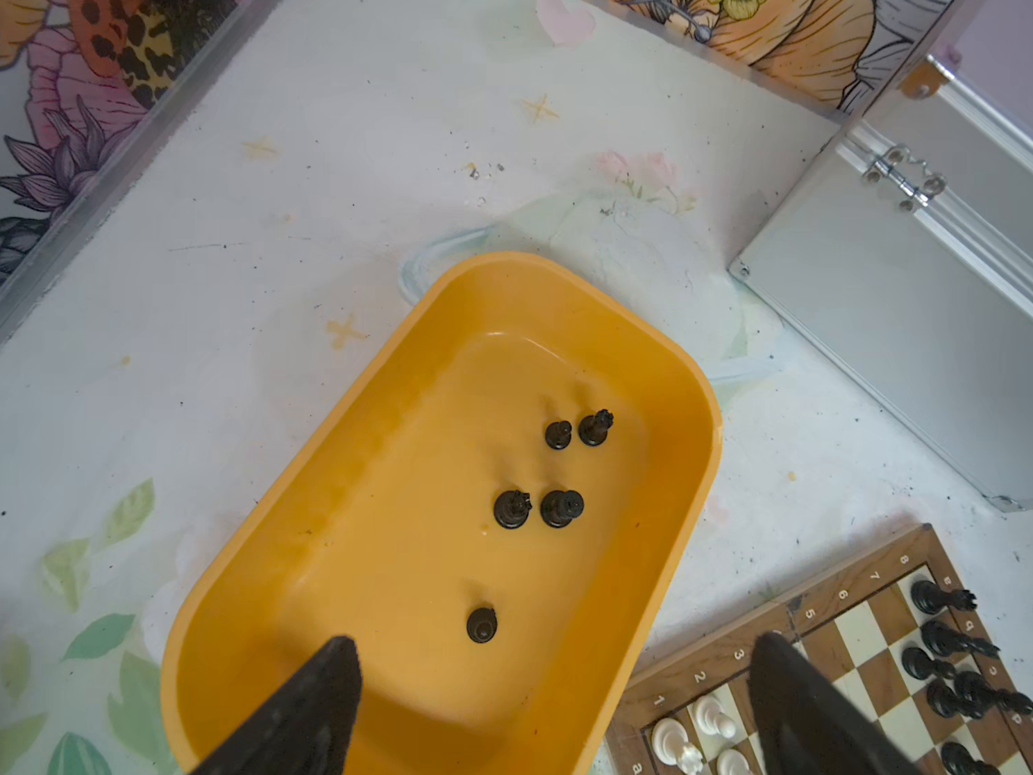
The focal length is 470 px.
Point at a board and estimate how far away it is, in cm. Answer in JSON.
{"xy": [850, 619], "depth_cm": 27.2}
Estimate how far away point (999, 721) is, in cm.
27.1
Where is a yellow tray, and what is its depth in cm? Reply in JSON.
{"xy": [368, 550], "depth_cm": 24.8}
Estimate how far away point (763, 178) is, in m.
0.379
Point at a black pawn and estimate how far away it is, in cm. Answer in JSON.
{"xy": [961, 764], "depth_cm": 25.3}
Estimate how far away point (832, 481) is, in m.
0.313
